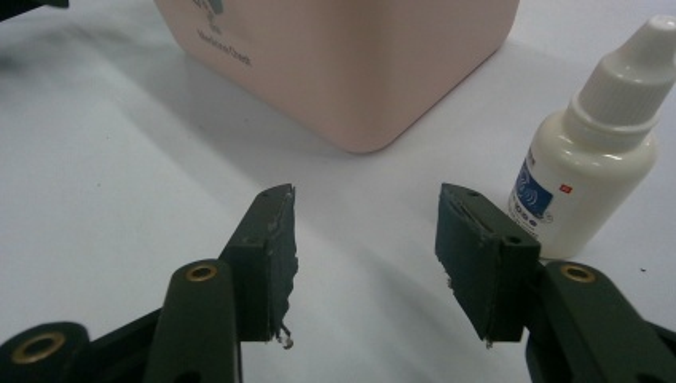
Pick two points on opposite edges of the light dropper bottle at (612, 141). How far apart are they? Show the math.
True size ≈ 2.8 cm
Endpoints: (569, 103), (647, 171)
Apparent size = sqrt((647 - 569)^2 + (171 - 103)^2) = 103 px
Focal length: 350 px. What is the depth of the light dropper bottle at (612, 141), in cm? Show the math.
Depth = focal length * true size / apparent size = 350 * 2.8 / 103 = 9.5 cm
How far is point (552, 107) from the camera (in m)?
0.181
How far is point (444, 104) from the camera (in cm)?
19.4
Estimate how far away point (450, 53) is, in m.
0.171
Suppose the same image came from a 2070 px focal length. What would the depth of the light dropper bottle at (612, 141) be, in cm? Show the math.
Depth = focal length * true size / apparent size = 2070 * 2.8 / 103 = 56.3 cm
